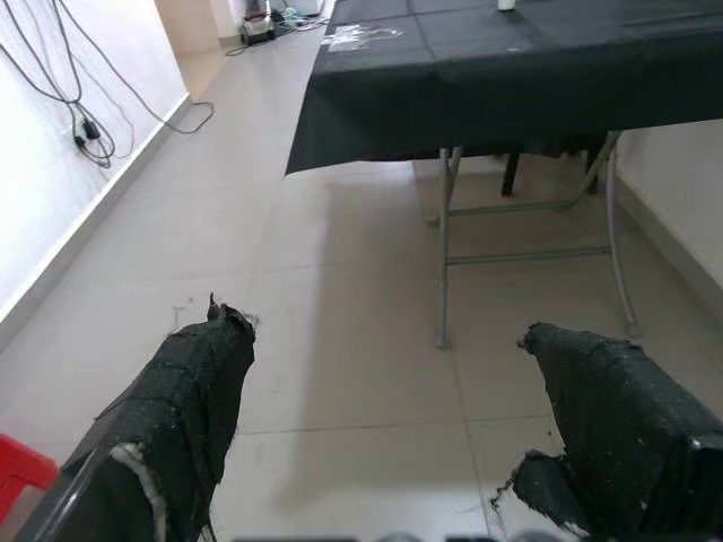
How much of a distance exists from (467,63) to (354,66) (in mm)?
143

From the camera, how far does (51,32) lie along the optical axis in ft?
4.861

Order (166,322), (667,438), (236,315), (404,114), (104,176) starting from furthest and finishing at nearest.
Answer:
(104,176)
(166,322)
(404,114)
(236,315)
(667,438)

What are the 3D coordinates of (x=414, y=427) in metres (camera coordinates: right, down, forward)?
(0.100, 0.325, 0.959)

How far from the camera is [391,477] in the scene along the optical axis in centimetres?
88.9

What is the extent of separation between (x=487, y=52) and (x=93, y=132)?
5.141ft

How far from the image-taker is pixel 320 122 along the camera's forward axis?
59.1cm

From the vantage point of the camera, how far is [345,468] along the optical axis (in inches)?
35.87

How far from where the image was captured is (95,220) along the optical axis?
1.642 metres

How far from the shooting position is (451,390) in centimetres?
101.3

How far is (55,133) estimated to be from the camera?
148.2 centimetres

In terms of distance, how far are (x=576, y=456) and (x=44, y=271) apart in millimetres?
1668

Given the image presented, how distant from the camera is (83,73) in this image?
63.87 inches

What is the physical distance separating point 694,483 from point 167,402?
0.243 ft

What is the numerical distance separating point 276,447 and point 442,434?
34.5cm

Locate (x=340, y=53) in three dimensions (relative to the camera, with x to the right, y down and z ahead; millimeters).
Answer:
(-36, -306, 649)

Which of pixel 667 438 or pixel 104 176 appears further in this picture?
pixel 104 176

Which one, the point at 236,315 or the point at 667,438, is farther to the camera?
the point at 236,315

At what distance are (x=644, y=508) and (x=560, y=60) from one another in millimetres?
612

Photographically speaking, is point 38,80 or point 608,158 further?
point 38,80

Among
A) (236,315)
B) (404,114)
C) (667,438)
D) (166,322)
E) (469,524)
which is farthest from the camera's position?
(166,322)

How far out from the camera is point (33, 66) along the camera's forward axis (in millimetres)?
1408

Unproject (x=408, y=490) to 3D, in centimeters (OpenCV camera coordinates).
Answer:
(8.0, 41.4, 86.7)
